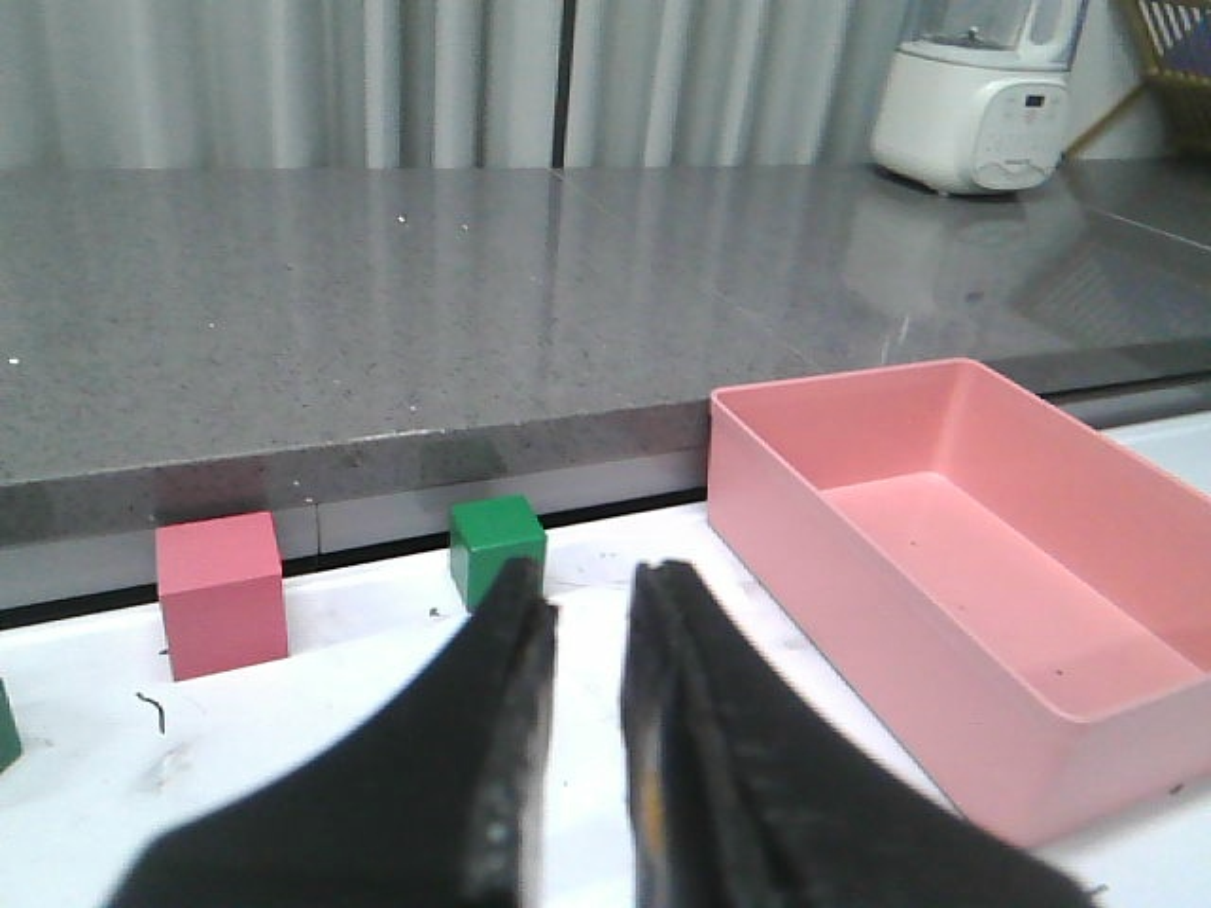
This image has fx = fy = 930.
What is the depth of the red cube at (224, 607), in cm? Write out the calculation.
True size ~ 8.0 cm
Edge pixels: (210, 521), (234, 667)
Size in the image = sqrt((234 - 210)**2 + (667 - 521)**2) = 148 px
Depth = focal length * true size / size in the image = 930 * 8.0 / 148 = 50.3 cm
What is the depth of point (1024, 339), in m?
0.798
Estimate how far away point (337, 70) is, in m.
1.063
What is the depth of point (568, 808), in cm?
44.9
